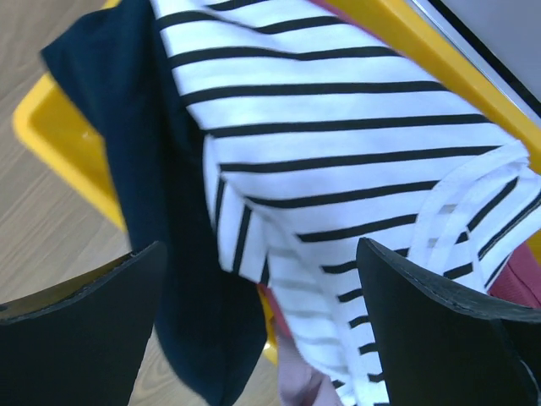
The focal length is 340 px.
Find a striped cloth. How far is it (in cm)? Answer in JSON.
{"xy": [336, 144], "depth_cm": 16.5}
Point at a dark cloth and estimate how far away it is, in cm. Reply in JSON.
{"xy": [107, 63], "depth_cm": 17.6}
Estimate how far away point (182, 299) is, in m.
0.185
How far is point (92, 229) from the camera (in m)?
0.292
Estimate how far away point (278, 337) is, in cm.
22.9
